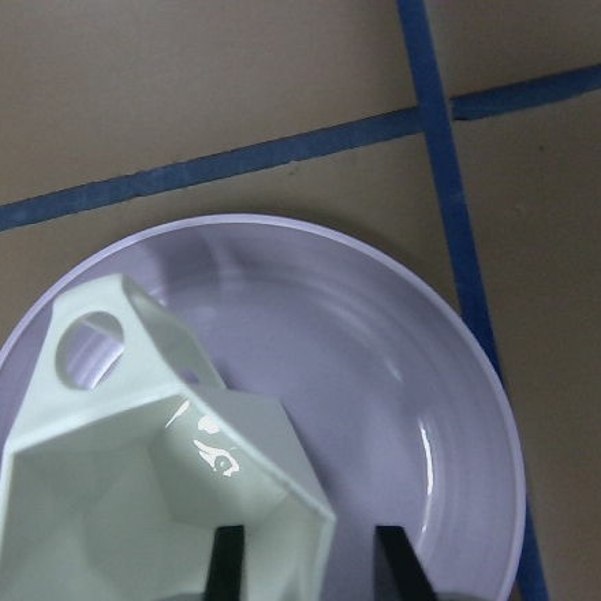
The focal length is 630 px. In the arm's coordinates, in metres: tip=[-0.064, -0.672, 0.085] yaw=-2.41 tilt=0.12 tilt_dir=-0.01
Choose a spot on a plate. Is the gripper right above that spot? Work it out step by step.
Plate: at (400, 355)
Where the gripper would land: (317, 516)
Offset right in the image ≈ 0.030 m
Offset up in the image ≈ 0.046 m
Image right, in the arm's axes = (cos(yaw), sin(yaw)) = (cos(-2.41), sin(-2.41)) = (-0.744, -0.668)
Image up, in the arm's axes = (-sin(yaw), cos(yaw)) = (0.668, -0.744)
Move = offset right × image right + offset up × image up = 0.030 × (-0.744, -0.668) + 0.046 × (0.668, -0.744) = (0.008, -0.054) m
Goal = tip + move = (-0.064, -0.672) + (0.008, -0.054) = (-0.056, -0.726) m
Length of the move = √(0.008² + (-0.054)²) = 0.055 m
Lined up (within 0.02 m)? 0.055 ≥ 0.02, so no
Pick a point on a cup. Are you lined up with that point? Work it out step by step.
Cup: at (142, 507)
Where the gripper would land: (317, 516)
Offset right in the image ≈ -0.061 m
Offset up in the image ≈ -0.005 m
Image right, in the arm's axes = (cos(yaw), sin(yaw)) = (cos(-2.41), sin(-2.41)) = (-0.744, -0.668)
Image up, in the arm's axes = (-sin(yaw), cos(yaw)) = (0.668, -0.744)
Move = offset right × image right + offset up × image up = -0.061 × (-0.744, -0.668) + (-0.005) × (0.668, -0.744) = (0.042, 0.044) m
Goal = tip + move = (-0.064, -0.672) + (0.042, 0.044) = (-0.022, -0.628) m
Length of the move = √(0.042² + 0.044²) = 0.061 m
Lined up (within 0.02 m)? 0.061 ≥ 0.02, so no
